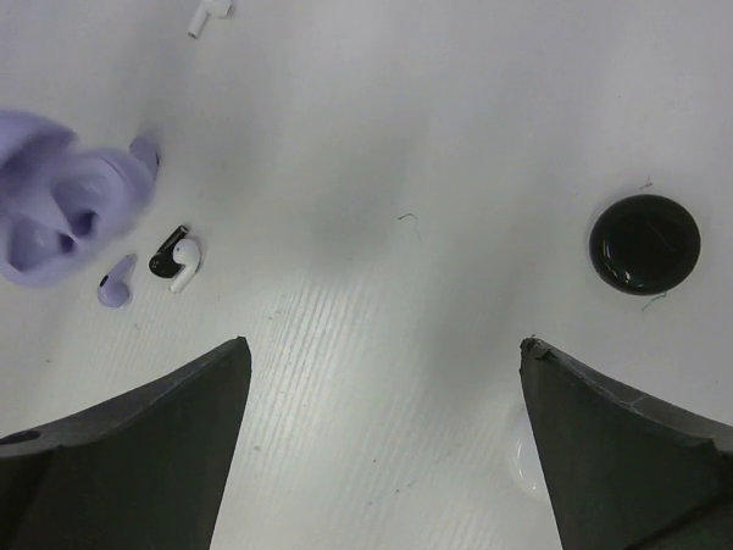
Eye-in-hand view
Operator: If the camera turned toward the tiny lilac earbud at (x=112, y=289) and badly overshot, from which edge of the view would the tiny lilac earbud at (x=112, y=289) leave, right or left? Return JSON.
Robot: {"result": "right"}
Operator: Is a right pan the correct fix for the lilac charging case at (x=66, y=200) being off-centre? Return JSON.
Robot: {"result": "no"}
